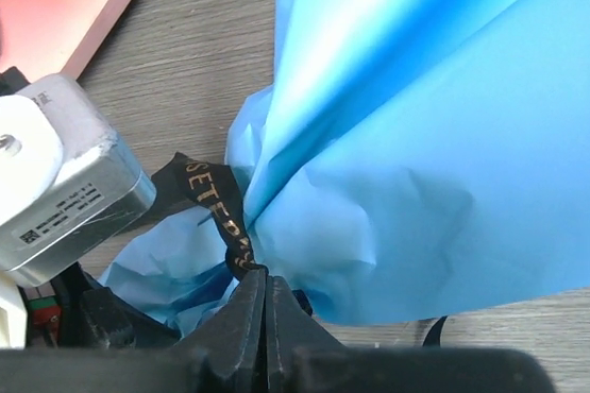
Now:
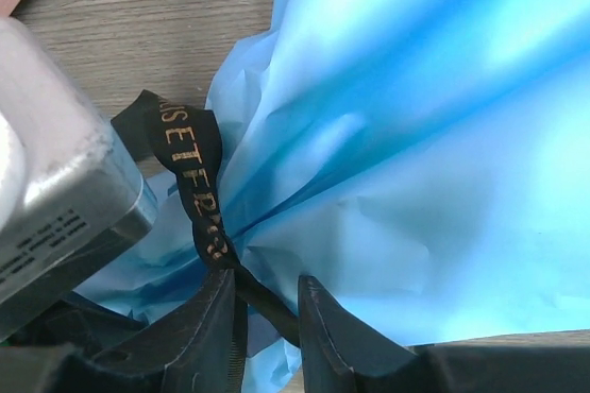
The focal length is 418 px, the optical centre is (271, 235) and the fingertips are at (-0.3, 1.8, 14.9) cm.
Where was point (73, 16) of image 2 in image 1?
[122, 79]
